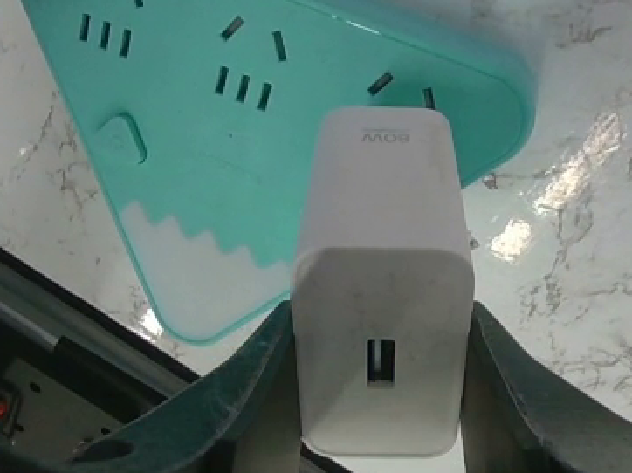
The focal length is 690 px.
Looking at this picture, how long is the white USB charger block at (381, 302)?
7.2 centimeters
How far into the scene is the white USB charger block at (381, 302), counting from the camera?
12.0 centimeters
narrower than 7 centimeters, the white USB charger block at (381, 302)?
yes
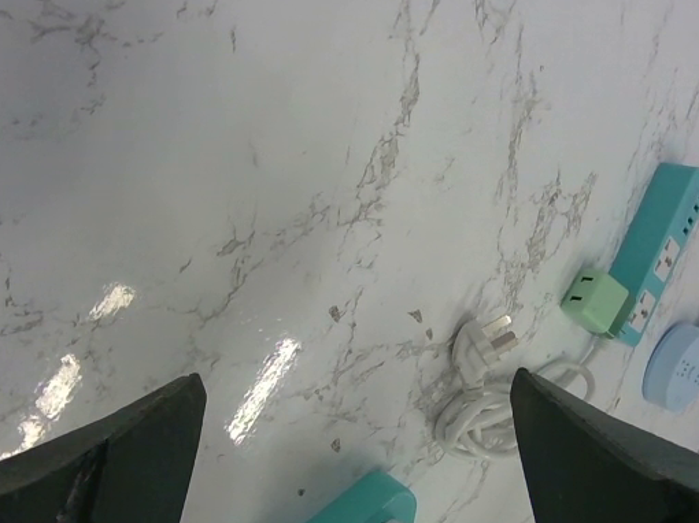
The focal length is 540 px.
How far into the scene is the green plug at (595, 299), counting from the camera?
41.3 centimeters
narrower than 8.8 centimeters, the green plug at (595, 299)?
yes
